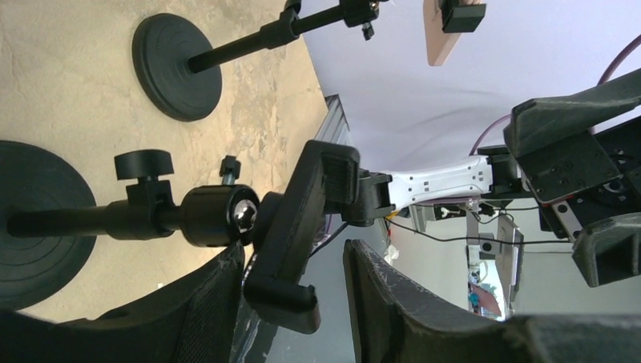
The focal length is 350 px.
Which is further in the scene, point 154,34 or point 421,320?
point 154,34

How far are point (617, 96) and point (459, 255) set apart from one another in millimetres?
3088

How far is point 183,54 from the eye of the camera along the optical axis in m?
0.36

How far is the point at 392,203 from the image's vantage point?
54.0 cm

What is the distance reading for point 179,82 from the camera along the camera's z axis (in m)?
0.36

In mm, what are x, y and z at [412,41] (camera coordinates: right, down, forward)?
(179, -274, 676)

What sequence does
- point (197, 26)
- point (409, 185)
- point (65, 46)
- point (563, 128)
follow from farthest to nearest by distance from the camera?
1. point (409, 185)
2. point (197, 26)
3. point (65, 46)
4. point (563, 128)

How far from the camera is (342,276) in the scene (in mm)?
746

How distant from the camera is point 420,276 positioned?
2804 mm

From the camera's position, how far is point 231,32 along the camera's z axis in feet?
1.55

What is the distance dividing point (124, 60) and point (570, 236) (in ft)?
1.29

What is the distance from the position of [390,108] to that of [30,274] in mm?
699

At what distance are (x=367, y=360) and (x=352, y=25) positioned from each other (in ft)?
0.86

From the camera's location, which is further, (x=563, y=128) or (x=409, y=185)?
(x=409, y=185)

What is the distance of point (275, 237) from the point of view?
0.12m

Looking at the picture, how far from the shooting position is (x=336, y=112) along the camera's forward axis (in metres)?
0.80

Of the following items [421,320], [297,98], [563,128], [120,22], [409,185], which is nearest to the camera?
[421,320]

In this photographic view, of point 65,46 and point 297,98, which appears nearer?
point 65,46

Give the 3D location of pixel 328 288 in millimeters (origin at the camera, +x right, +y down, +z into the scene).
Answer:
(17, 212, 676)

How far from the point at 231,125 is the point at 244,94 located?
0.189 ft

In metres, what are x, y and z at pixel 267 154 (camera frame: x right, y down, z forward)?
(-0.082, -0.042, 0.531)

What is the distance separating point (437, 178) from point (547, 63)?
0.32m

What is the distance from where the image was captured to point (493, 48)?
64.1 cm
